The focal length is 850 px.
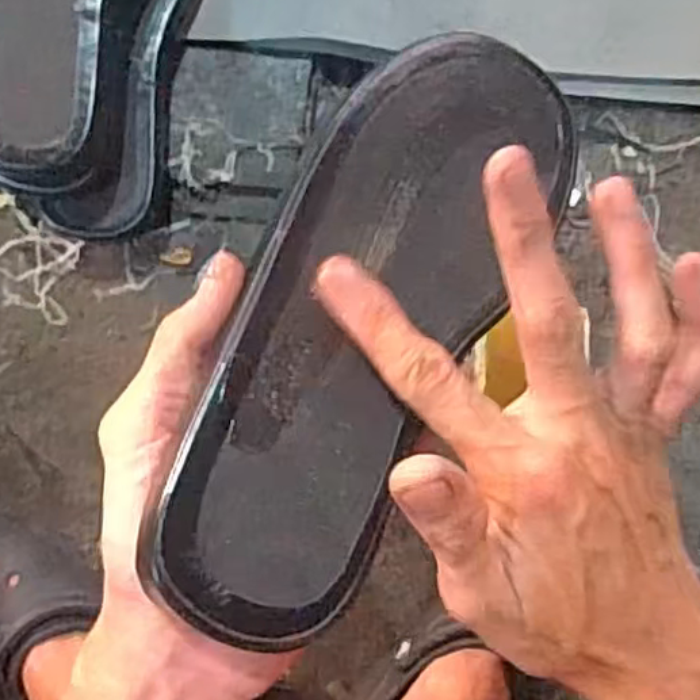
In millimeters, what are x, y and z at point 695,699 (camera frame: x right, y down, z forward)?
(121, 123, 296)

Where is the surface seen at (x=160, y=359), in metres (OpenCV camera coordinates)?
(-0.063, 0.003, 0.285)

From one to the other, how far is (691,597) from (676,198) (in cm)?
35.8

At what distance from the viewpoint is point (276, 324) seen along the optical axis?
28.0 centimetres

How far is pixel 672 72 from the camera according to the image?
0.568 m

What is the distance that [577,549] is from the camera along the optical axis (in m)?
0.279

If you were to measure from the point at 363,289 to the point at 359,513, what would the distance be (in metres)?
0.075

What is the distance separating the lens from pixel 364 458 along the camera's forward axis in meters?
0.285

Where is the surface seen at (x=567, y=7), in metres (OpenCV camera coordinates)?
(0.145, -0.228, 0.561)

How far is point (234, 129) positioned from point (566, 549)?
0.363 meters

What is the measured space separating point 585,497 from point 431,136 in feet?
0.487

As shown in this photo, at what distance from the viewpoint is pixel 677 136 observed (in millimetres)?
583

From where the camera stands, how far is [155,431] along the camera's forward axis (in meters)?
0.278

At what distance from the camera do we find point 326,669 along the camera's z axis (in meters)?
0.575

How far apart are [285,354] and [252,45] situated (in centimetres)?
33.1

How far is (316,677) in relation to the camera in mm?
572

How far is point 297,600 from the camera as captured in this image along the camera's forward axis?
0.264 meters

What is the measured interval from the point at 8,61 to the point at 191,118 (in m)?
0.113
